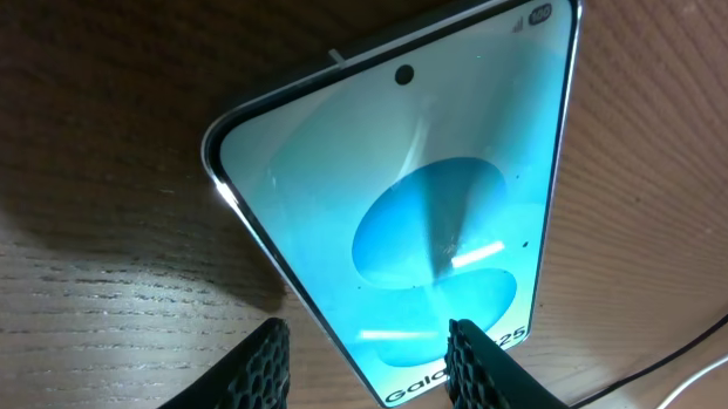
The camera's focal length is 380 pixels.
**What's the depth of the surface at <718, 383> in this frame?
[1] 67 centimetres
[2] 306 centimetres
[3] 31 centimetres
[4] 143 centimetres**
[1]

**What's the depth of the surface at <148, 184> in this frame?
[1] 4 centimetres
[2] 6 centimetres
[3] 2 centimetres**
[2]

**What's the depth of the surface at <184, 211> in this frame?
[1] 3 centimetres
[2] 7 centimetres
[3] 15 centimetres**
[2]

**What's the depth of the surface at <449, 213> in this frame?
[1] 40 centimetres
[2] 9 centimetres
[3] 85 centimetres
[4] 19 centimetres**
[2]

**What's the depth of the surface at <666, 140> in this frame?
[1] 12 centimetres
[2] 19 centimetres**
[1]

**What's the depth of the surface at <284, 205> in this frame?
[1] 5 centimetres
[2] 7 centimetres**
[2]

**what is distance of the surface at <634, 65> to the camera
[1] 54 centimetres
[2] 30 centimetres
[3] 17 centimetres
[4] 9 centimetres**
[4]

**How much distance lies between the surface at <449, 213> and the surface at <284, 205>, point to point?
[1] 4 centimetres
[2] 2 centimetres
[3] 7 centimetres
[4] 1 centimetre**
[1]

